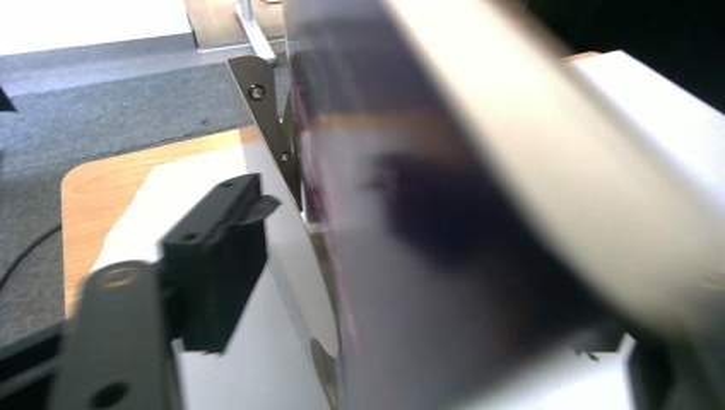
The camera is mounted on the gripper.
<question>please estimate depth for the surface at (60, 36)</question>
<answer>Estimated at 1.354 meters.</answer>
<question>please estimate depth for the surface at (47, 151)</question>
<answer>Estimated at 1.165 meters.</answer>
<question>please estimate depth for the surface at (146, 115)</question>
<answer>Estimated at 1.307 meters.</answer>
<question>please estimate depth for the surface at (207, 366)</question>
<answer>Estimated at 0.252 meters.</answer>
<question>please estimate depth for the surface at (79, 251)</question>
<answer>Estimated at 0.308 meters.</answer>
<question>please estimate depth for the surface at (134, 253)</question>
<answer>Estimated at 0.303 meters.</answer>
